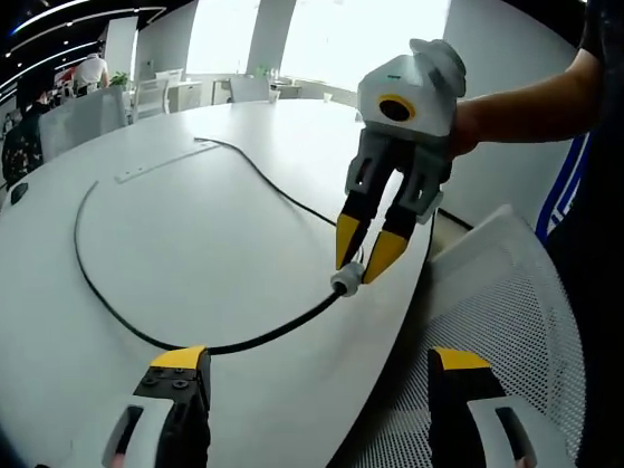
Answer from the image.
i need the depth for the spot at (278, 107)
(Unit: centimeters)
122.6 centimeters.
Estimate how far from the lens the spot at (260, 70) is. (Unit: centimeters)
It's 272.2 centimeters away.
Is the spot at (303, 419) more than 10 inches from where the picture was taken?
Nope.
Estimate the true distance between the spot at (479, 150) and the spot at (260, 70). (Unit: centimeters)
Approximately 292.5 centimeters.
